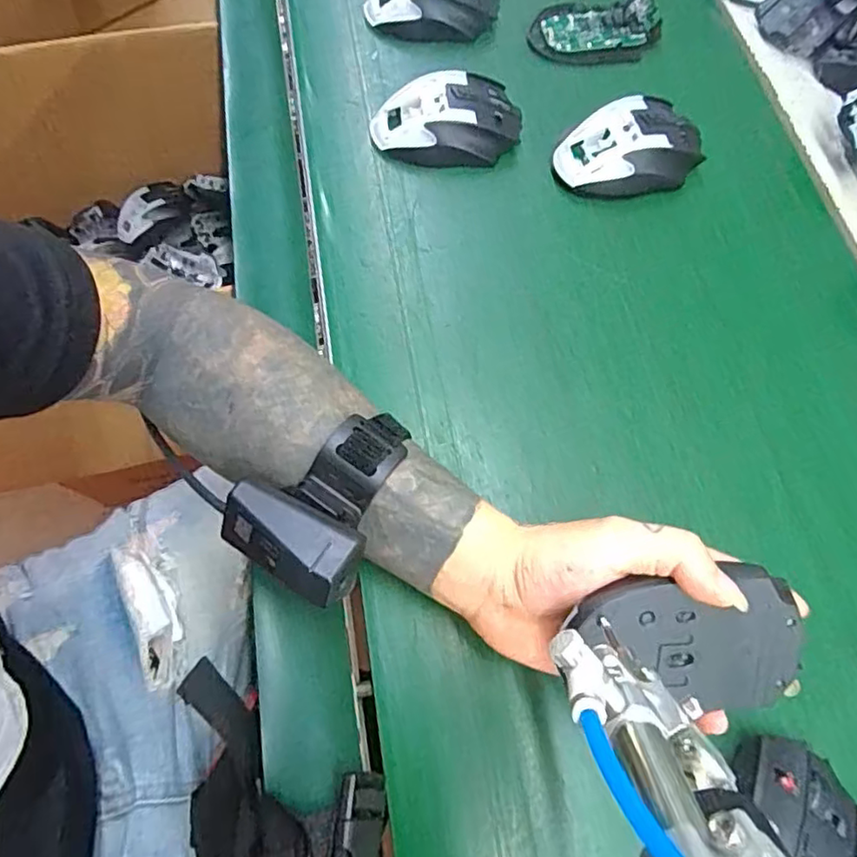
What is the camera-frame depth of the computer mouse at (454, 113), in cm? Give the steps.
Opposite edges: (370, 119), (522, 119)
Physical size across the line of sight ≈ 11.9 cm
Apparent size = 522 - 370 = 152 px
Focal length ≈ 610 px
Depth = focal length × physical size / apparent size = 610 × 11.9 / 152 = 47.8 cm
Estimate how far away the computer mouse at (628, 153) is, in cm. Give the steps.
Opposite edges: (551, 160), (700, 135)
Physical size across the line of sight ≈ 11.7 cm
Apparent size = √((700 - 551)² + (160 - 135)²) = 151 px
Depth = focal length × physical size / apparent size = 610 × 11.7 / 151 = 47.3 cm
